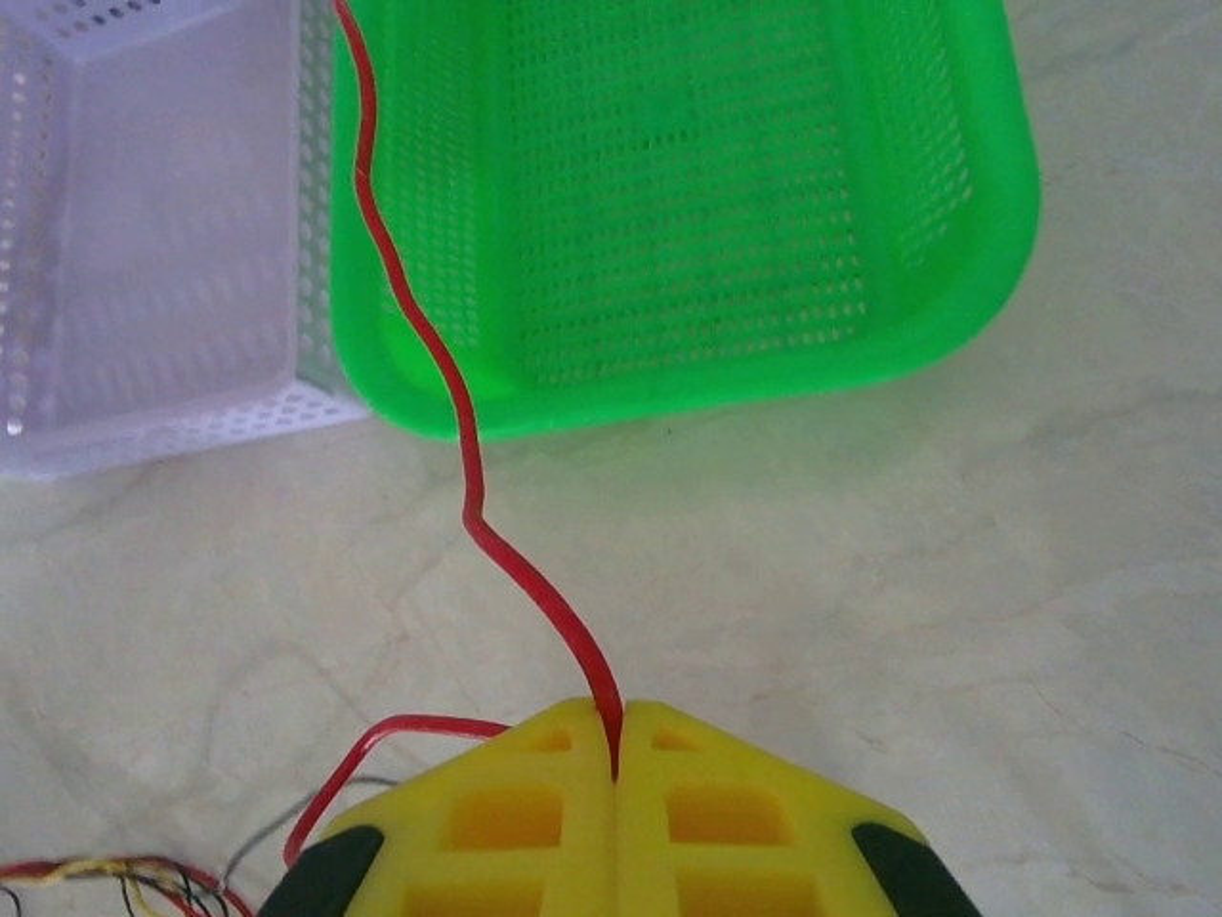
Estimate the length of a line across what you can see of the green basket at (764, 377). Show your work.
Actual size ≈ 25.4 cm
Edge pixels: (388, 224), (1032, 139)
Apparent size = √((1032 - 388)² + (224 - 139)²) = 650 px
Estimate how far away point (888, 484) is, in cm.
32.8
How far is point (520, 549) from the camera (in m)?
0.37
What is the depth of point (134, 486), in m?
0.44
